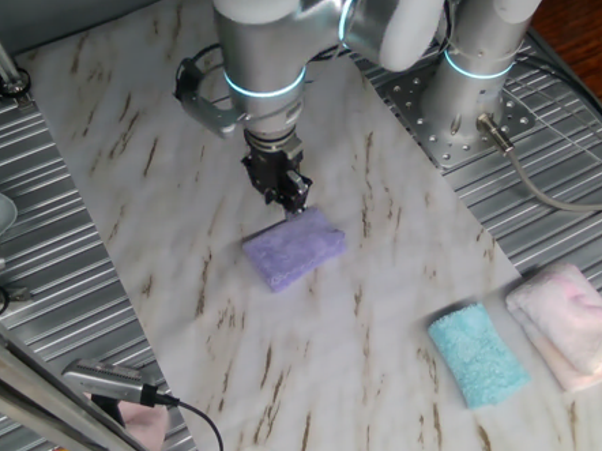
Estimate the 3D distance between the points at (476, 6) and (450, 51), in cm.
11.8
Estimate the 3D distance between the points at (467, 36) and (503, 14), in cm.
8.0
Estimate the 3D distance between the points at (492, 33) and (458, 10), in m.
0.08
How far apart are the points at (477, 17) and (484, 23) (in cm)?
1.5
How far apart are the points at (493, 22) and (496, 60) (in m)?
0.09
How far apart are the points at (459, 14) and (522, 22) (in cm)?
10.1
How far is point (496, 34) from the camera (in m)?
0.99
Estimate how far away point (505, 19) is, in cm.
96.4
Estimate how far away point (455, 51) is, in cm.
106.9
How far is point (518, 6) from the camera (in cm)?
93.7
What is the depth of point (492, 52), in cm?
102.8
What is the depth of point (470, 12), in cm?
99.2
